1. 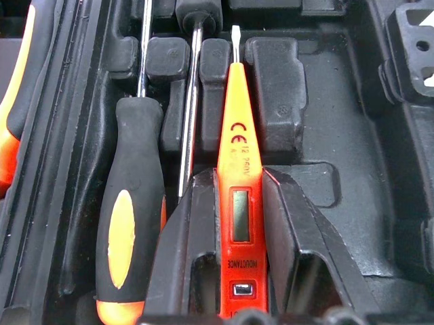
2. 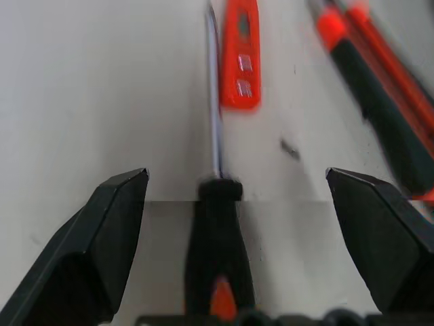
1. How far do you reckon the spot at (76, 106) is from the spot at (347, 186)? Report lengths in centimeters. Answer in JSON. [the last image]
{"estimate_cm": 10.0}
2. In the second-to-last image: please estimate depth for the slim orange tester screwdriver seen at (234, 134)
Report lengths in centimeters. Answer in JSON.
{"estimate_cm": 9.8}
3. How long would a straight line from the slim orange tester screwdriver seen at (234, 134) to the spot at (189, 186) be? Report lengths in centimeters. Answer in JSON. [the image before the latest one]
{"estimate_cm": 2.7}
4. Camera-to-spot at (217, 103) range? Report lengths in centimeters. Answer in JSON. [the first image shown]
{"estimate_cm": 10.7}
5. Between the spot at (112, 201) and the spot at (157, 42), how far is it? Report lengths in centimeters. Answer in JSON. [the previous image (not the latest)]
{"estimate_cm": 6.9}
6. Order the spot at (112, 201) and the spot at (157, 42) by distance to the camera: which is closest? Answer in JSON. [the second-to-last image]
{"estimate": "spot at (112, 201)"}
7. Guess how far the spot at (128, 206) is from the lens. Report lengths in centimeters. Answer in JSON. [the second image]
{"estimate_cm": 7.8}
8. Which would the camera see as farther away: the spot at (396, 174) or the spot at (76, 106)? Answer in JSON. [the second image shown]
{"estimate": "spot at (396, 174)"}
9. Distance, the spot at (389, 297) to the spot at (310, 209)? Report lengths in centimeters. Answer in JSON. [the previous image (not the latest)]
{"estimate_cm": 5.4}
